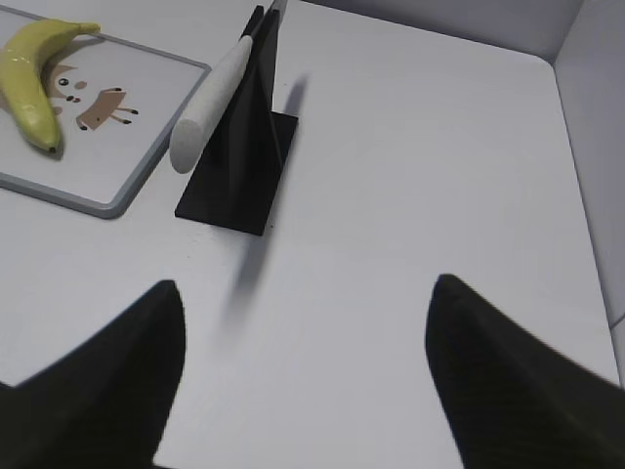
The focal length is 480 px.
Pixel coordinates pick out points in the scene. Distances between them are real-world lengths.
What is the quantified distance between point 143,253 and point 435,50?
0.455 m

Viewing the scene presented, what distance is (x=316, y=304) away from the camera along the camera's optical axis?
15.26 inches

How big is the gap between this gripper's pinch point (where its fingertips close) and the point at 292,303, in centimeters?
26.8

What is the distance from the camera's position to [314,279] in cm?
40.1

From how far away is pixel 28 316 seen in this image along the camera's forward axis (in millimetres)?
349

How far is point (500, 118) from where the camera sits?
0.565 metres

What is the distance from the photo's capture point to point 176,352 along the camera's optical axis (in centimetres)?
11.1

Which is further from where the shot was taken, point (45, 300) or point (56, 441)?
point (45, 300)

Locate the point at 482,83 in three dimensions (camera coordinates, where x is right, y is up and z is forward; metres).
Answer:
(0.210, 0.166, 0.601)

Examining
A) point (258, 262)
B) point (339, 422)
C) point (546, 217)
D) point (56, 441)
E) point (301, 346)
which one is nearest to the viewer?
point (56, 441)

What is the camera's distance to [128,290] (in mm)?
371

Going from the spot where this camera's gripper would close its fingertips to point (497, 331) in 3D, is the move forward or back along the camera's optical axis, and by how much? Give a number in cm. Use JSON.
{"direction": "back", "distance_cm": 3.1}

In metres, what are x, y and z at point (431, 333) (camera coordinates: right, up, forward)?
(0.029, -0.030, 0.121)

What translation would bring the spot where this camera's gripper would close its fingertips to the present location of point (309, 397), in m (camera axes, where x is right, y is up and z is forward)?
(-0.003, -0.104, 0.222)

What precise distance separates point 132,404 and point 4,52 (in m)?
0.488

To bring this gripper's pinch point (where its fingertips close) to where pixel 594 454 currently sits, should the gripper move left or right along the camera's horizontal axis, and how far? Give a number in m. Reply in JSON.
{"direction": "right", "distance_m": 0.034}

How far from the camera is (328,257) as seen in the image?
0.416 metres

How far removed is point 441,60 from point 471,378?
23.13 inches

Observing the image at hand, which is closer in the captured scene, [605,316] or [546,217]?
[605,316]

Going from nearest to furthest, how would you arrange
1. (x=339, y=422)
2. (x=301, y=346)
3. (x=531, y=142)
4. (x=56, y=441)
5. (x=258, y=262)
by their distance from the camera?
(x=56, y=441), (x=339, y=422), (x=301, y=346), (x=258, y=262), (x=531, y=142)

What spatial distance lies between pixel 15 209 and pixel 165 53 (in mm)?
236

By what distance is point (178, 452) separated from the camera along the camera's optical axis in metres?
0.310

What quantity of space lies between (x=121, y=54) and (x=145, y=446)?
0.514 meters

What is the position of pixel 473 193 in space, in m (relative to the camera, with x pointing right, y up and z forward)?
(0.160, 0.023, 0.486)

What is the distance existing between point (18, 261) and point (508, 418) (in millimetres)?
391

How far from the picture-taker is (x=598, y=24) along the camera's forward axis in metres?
0.556

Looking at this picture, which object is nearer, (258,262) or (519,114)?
(258,262)
